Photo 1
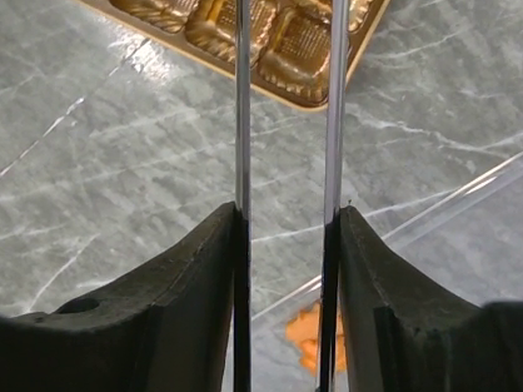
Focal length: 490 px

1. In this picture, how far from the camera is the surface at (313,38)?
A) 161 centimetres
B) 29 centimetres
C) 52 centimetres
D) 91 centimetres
B
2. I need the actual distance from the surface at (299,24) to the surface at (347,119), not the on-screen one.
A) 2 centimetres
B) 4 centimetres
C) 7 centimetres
C
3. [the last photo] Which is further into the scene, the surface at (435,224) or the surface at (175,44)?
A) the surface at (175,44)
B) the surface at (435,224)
B
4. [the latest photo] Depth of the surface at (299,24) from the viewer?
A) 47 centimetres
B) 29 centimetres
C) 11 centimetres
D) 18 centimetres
B
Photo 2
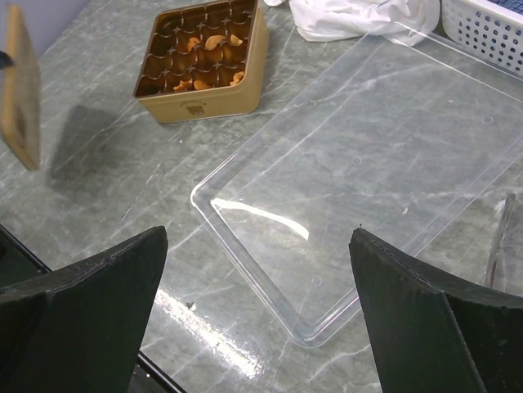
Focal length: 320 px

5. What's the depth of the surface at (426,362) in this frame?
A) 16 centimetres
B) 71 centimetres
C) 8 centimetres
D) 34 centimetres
C
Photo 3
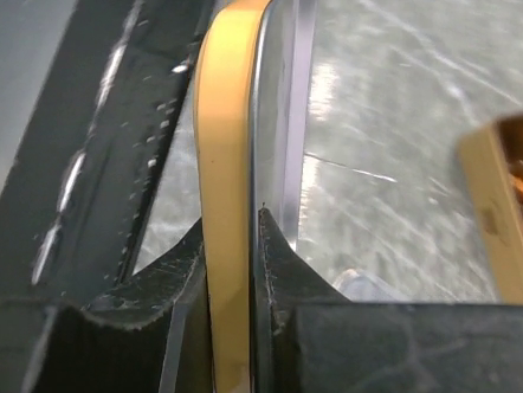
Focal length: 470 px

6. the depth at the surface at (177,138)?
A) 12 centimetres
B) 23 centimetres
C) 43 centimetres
C
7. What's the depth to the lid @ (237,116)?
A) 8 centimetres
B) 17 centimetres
A
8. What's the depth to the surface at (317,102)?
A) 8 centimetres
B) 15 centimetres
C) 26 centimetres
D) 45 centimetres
D
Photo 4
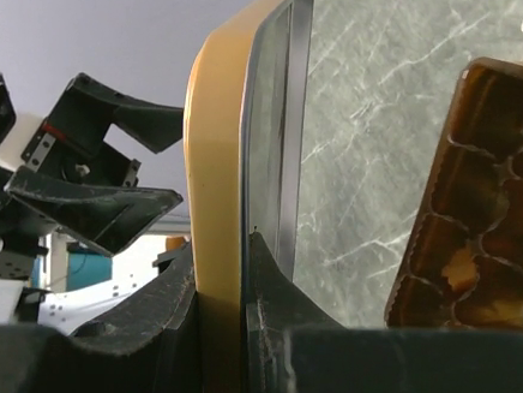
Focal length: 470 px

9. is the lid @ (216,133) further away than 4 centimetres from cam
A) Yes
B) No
A
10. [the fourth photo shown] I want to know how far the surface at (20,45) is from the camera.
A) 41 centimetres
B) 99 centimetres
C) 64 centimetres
C
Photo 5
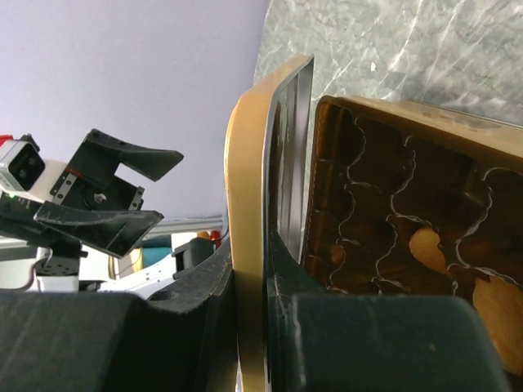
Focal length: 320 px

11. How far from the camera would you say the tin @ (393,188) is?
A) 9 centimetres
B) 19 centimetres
B
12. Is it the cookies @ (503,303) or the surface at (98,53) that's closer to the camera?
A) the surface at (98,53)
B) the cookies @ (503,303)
B
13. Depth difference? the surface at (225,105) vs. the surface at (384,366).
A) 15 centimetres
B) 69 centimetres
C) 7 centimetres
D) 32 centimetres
B
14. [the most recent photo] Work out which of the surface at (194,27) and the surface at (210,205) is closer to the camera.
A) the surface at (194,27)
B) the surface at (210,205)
A
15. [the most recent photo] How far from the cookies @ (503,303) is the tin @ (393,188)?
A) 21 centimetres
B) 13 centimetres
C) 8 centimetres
C
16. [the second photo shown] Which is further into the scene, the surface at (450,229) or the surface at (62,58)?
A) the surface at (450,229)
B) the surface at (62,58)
B
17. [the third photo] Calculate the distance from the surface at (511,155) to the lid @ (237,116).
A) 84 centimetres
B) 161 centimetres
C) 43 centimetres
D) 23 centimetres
C
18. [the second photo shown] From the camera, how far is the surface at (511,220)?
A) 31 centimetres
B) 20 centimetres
A
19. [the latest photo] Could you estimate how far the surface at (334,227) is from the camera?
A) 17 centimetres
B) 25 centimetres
B
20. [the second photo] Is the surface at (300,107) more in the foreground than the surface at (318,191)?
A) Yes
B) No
B
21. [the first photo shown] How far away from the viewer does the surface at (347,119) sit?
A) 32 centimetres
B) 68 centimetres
A
